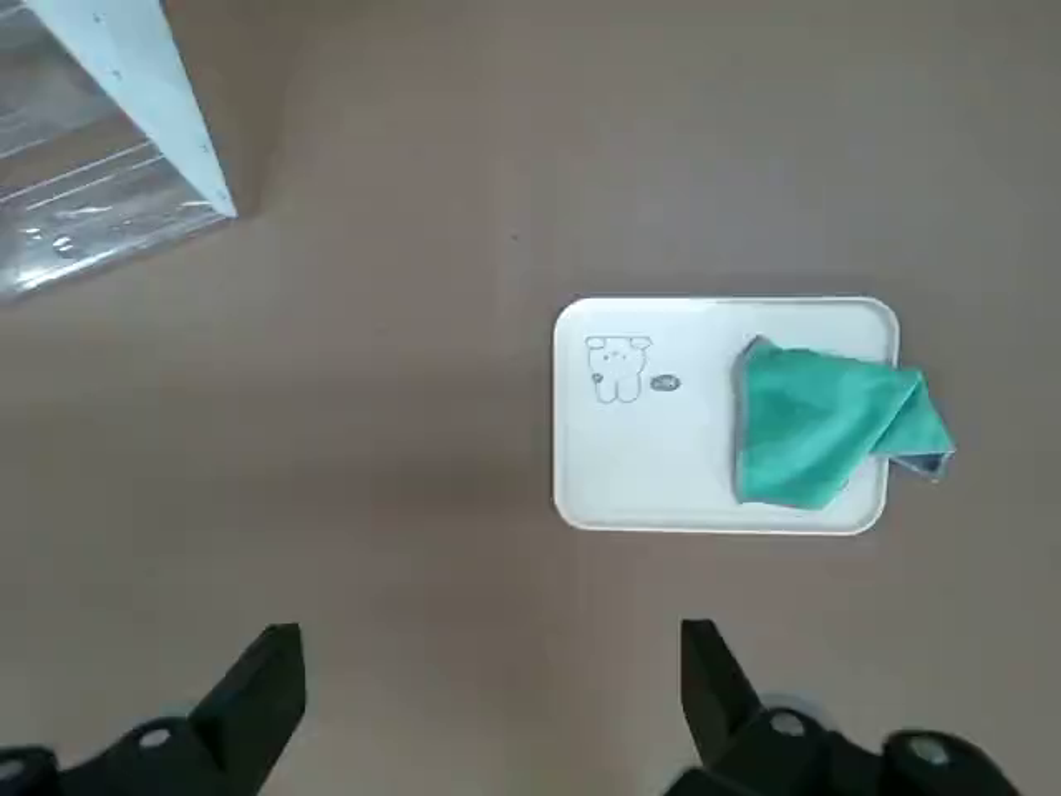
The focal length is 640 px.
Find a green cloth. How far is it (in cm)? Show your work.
Pixel: (816, 410)
Edges: (737, 422), (944, 426)
Size in pixels = sqrt((944 - 737)^2 + (426 - 422)^2) = 207 px
Real size ≈ 17.5 cm
Depth = focal length * real size / size in pixels = 640 * 17.5 / 207 = 54.1 cm
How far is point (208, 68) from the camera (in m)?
0.591
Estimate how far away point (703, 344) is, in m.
0.591
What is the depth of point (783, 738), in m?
0.091
